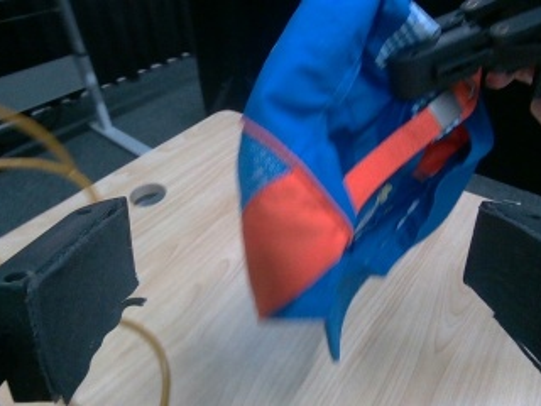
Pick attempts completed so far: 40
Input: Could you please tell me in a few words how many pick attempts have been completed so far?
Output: 40 pick attempts
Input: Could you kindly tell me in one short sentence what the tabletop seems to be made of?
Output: It seems to be made of light wood or a wood-look laminate.
Input: How far away does point <56, 161> sit from the point where this was shot?
Output: about 1626 mm
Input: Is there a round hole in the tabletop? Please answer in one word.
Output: Yes
Input: Looking at this photo, what's the depth of the spot near <313, 127>?
Output: about 135 mm
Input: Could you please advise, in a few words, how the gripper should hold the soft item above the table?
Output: Firmly, by a thick fold
